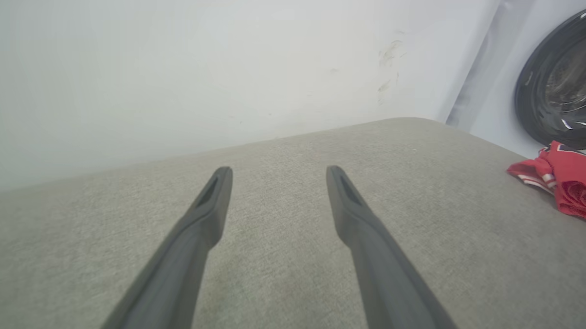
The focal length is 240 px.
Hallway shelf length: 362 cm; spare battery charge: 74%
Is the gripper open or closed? Open.
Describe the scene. Two dark gripper fingers point out over a plain grey surface with a white wall behind it. On the right, a red cloth with some white on it lies near a white object that has a round, dark-rimmed door, like a front-loading washing machine.
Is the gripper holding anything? No, it's empty.
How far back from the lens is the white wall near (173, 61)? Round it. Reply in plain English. The white wall near (173, 61) has a depth from the camera of 38 cm.
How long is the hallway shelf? 362 cm
